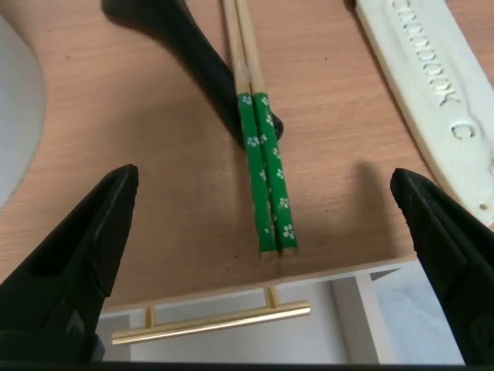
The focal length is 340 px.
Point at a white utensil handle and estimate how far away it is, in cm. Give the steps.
Pixel: (443, 95)
Edges: (405, 121), (487, 80)
Span in the image = sqrt((487 - 405)^2 + (121 - 80)^2) = 92 px
Physical span ≈ 4.4 cm
Distance = focal length * physical span / span in the image = 340 * 4.4 / 92 = 16.3 cm
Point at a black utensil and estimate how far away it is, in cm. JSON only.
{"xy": [189, 54], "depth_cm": 16.8}
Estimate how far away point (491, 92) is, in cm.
15.4
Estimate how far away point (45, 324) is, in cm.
6.4
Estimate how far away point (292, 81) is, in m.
0.173
